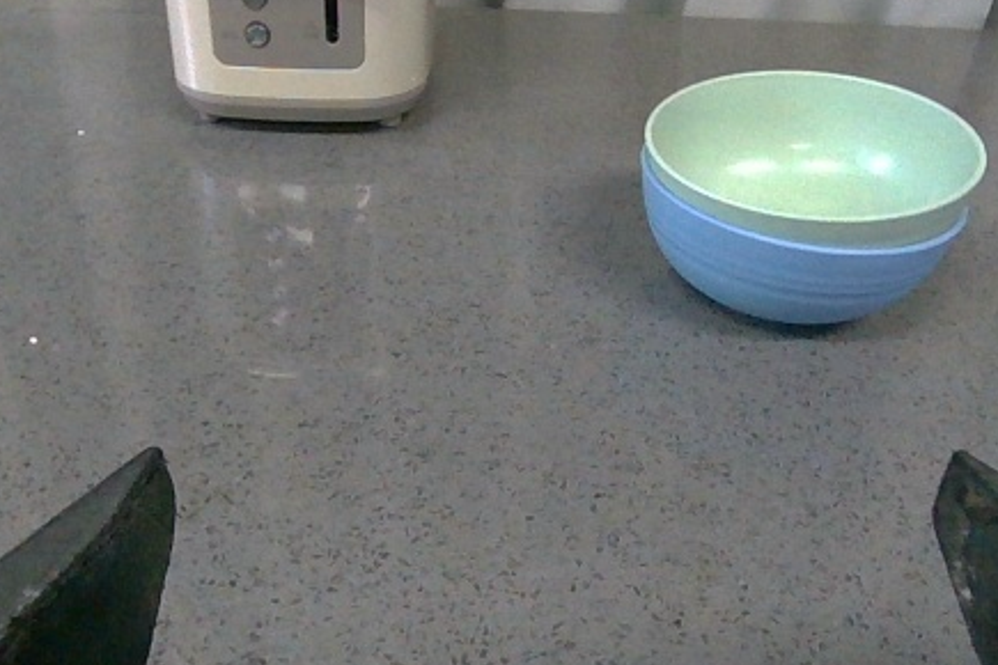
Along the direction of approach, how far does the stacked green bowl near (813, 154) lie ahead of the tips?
About 339mm

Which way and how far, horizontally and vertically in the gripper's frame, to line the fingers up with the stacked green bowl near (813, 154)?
163mm right and 95mm down

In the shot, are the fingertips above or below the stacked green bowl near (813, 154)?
Below

